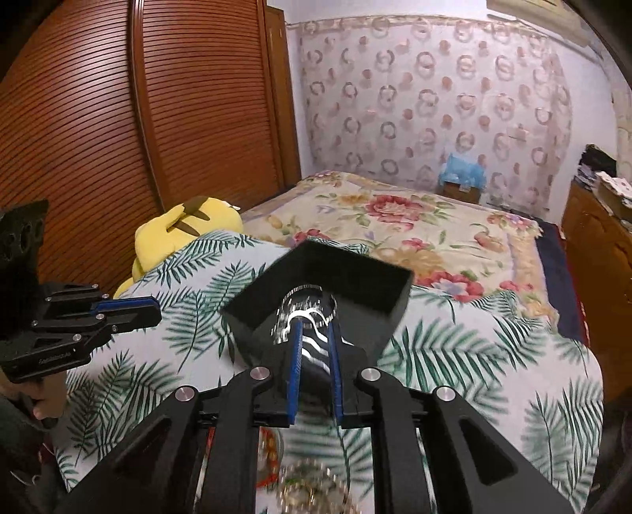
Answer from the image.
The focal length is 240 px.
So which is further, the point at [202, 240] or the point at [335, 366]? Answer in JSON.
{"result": "point at [202, 240]"}
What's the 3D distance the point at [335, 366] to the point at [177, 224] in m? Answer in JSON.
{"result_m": 0.719}
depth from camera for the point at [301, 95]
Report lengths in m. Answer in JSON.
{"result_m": 1.856}
